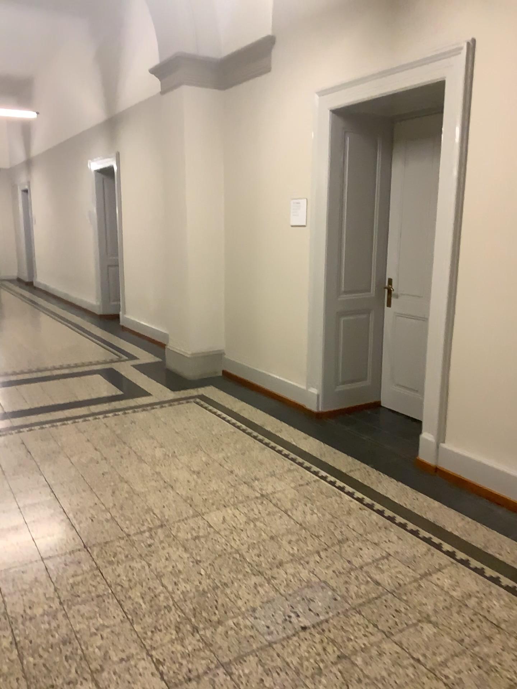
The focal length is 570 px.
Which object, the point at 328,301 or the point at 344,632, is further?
the point at 328,301

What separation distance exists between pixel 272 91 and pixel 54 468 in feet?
11.4

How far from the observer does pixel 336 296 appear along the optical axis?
178 inches

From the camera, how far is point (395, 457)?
12.3 feet

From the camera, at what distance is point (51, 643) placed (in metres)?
2.10

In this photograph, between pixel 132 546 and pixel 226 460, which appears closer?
pixel 132 546

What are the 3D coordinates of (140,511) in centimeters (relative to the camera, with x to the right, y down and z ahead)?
(-62, 93, 305)

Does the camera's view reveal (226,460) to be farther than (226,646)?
Yes

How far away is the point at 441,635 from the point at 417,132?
3443 mm

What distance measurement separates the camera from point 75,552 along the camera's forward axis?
8.74ft

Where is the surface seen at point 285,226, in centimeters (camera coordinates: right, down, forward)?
(23, -92, 477)

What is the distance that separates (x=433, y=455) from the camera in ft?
11.7

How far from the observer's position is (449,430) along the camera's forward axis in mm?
3504

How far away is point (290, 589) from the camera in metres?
2.42

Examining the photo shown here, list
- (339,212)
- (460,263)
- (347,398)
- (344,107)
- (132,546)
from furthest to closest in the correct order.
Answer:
(347,398) > (339,212) > (344,107) > (460,263) > (132,546)

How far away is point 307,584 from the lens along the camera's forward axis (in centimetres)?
245

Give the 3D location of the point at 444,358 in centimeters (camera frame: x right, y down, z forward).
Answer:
(113, 13, 347)

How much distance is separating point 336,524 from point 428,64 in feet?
8.66

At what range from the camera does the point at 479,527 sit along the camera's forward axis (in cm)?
291

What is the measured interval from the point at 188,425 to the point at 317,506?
1552 millimetres

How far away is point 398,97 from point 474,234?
1.18m

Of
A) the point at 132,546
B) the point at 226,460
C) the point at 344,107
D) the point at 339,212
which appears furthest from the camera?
the point at 339,212

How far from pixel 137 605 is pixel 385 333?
3.09 meters
